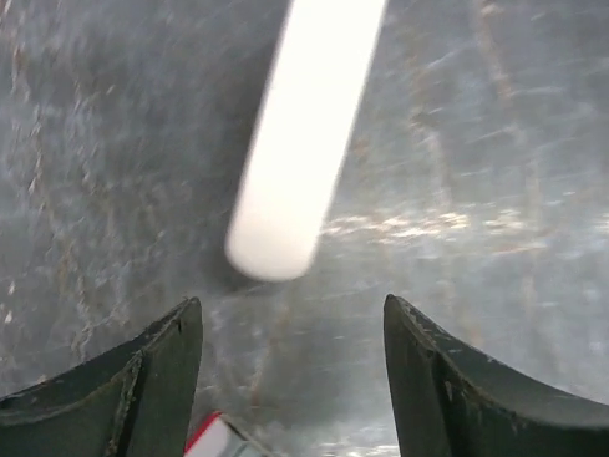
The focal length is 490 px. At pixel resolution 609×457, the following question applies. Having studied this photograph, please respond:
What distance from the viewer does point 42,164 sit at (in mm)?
183

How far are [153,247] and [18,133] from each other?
6.7 cm

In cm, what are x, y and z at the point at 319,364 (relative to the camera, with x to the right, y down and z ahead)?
(0.6, 5.2, 18.5)

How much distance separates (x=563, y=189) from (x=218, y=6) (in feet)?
0.533

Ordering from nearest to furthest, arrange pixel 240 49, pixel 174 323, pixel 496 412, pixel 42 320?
pixel 496 412 → pixel 174 323 → pixel 42 320 → pixel 240 49

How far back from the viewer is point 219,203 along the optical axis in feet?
0.621

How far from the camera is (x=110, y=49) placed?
0.192m

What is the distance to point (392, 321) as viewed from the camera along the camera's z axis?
13.0cm

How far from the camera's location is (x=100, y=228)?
182 millimetres

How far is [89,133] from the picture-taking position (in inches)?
7.35

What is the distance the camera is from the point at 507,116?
20.9 cm

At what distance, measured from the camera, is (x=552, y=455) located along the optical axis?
0.161 feet

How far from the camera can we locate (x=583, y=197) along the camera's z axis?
0.685 ft

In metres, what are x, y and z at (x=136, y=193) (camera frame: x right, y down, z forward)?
(-0.064, -0.013, 0.186)

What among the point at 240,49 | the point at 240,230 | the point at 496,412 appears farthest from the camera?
the point at 240,49

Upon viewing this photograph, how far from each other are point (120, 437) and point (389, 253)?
0.444ft

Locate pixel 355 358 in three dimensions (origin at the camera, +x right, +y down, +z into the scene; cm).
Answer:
(2.0, 5.0, 18.7)

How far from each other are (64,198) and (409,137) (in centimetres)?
13.7

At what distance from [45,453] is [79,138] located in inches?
6.08

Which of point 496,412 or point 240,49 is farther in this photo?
point 240,49

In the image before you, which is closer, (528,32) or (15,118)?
(15,118)

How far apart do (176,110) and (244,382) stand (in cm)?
10.8

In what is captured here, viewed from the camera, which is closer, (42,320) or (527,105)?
(42,320)
